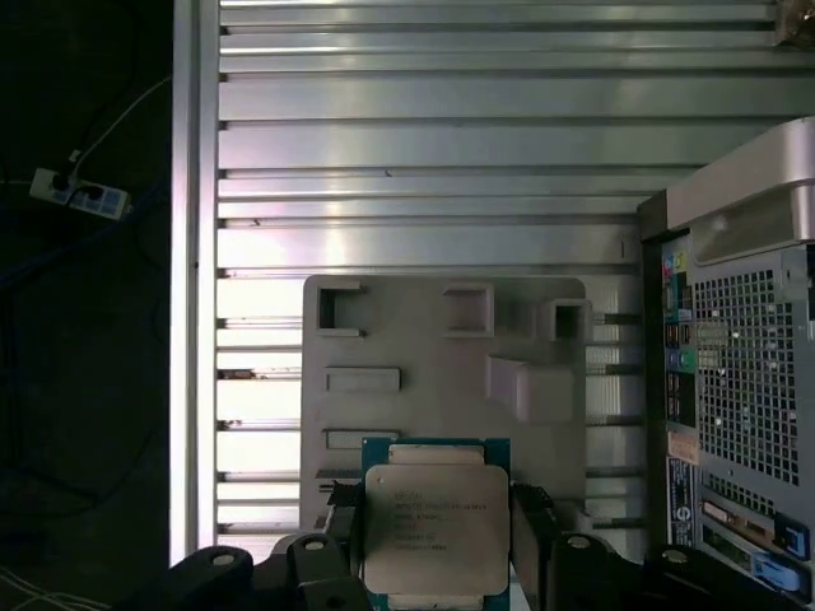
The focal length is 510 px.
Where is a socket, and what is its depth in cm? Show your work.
Location: (111, 204)
Edges: (32, 181), (129, 208)
Size in pixels = sqrt((129 - 32)^2 + (208 - 181)^2) = 101 px
Actual size: about 24.4 cm
Distance = focal length * actual size / size in pixels = 510 * 24.4 / 101 = 123.2 cm
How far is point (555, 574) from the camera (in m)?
0.102
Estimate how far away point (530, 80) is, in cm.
40.3
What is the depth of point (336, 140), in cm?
40.1
